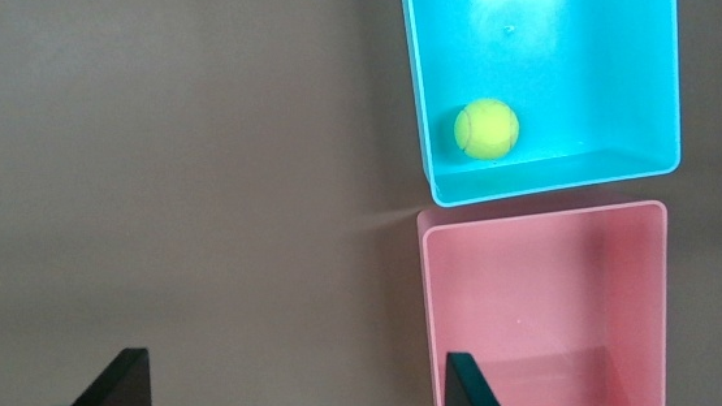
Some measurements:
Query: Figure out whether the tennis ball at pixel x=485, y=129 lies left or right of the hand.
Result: Right.
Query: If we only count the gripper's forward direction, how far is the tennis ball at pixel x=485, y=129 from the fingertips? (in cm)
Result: 37.4 centimetres.
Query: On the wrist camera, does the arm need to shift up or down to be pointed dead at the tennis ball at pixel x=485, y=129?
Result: Up.
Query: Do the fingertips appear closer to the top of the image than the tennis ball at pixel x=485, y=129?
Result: No.
